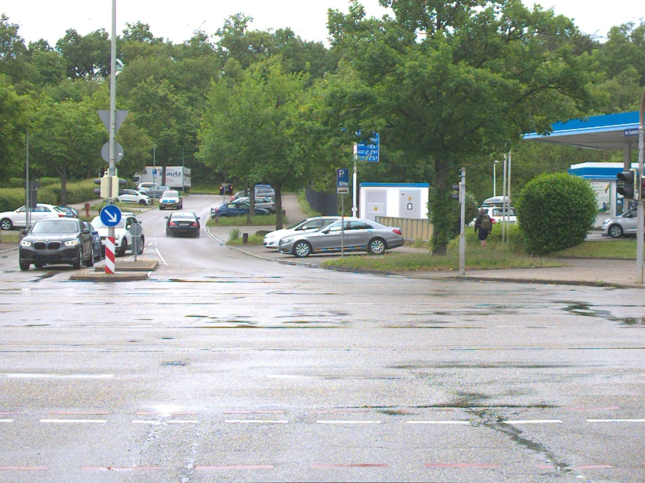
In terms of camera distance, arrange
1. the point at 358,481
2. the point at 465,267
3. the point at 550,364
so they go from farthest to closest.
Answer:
the point at 465,267, the point at 550,364, the point at 358,481

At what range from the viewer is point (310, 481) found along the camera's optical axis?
8143 mm

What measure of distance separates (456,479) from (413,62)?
114ft

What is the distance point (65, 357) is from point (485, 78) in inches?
1058

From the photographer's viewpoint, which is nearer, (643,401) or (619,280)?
(643,401)

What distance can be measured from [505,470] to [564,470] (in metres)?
0.41

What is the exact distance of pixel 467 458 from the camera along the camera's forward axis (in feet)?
29.6

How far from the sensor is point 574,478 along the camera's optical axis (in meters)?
8.56

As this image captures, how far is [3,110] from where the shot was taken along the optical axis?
67.7 m

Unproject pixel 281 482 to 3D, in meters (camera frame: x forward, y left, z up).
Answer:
(8.18, 0.24, -1.42)

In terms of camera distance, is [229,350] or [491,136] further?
[491,136]

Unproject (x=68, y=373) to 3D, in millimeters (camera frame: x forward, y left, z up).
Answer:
(13794, 2532, -1307)

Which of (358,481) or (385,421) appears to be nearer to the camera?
(358,481)

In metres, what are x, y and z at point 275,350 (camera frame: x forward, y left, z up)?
(16.68, 0.57, -1.31)

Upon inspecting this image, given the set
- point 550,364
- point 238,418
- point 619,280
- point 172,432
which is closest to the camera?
point 172,432

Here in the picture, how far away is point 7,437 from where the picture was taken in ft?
32.1

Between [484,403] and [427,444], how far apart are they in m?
2.38

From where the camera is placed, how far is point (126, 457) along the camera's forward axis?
9019 millimetres

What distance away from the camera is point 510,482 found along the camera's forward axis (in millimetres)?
8262

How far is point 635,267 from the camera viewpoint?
40780 mm

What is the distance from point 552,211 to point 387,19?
896 centimetres

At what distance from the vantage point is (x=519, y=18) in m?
43.1

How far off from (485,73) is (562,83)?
3.77m
